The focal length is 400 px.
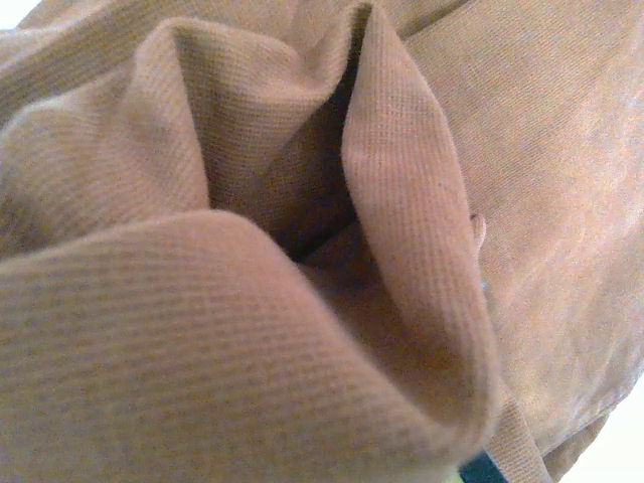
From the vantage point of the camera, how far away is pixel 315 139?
11.2 centimetres

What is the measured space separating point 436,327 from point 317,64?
0.258 feet

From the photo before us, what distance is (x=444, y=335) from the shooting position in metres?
0.073

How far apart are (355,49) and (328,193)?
0.137 ft

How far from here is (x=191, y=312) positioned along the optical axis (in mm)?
62

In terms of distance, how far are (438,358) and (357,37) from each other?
9.0 centimetres

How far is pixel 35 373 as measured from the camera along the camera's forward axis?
0.056m

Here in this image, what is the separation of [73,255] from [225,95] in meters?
0.054

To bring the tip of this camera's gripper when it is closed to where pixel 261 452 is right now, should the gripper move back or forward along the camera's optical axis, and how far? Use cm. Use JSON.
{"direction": "back", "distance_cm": 3.9}

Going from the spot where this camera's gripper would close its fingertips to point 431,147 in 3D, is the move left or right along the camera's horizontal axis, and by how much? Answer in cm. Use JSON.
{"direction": "right", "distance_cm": 2.7}

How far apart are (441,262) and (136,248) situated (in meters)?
0.056

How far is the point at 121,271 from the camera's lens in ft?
0.201

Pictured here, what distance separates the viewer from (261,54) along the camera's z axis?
0.102m

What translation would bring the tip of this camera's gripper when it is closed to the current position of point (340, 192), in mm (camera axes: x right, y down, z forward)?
(7, -50, 25)

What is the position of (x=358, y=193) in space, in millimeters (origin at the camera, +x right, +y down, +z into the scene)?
(10, -12, 93)

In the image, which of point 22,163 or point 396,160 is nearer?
point 22,163

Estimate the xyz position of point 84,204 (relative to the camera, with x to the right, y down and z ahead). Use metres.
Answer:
(-0.040, -0.007, 0.068)

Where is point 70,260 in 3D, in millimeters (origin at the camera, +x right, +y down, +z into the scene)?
(-38, 2, 61)

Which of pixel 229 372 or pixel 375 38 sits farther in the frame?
pixel 375 38

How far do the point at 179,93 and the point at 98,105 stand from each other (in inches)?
0.65

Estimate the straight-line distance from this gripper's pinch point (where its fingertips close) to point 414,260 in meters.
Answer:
0.039

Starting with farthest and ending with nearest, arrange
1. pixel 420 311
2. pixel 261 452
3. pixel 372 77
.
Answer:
pixel 372 77
pixel 420 311
pixel 261 452

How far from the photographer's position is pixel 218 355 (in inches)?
2.35

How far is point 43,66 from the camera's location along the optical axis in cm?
9.1

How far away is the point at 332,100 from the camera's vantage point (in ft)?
0.369

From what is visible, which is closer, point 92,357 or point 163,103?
point 92,357

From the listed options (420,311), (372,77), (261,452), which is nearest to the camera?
(261,452)
